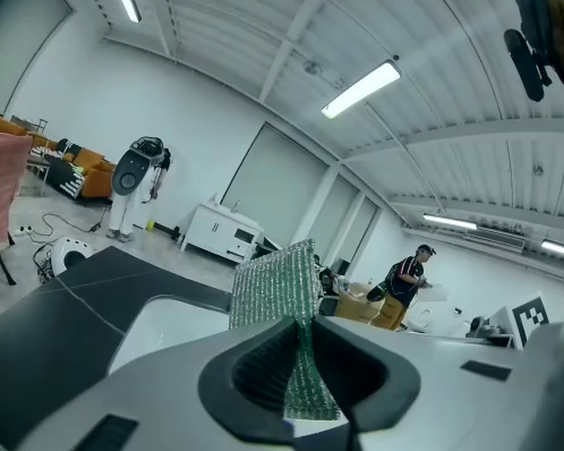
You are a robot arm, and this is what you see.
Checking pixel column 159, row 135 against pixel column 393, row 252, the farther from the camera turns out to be pixel column 393, row 252.
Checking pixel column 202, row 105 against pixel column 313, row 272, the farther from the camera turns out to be pixel column 202, row 105.
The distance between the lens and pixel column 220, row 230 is 8.1 feet.
